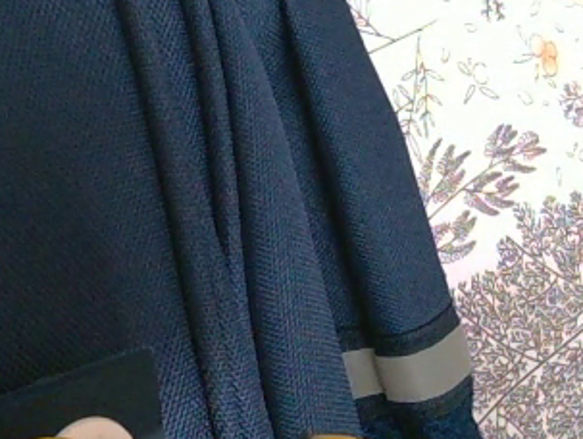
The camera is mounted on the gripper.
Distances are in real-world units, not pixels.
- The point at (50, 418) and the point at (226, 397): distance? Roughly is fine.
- About 0.04 m.
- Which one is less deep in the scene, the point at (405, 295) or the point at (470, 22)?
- The point at (405, 295).
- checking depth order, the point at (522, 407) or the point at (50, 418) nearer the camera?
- The point at (50, 418).
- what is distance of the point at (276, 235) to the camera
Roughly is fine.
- About 0.15 m.
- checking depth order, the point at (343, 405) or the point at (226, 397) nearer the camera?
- The point at (226, 397).
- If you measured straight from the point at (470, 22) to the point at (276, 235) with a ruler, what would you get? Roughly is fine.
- About 0.15 m.
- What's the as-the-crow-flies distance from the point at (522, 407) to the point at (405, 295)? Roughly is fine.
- About 0.10 m.
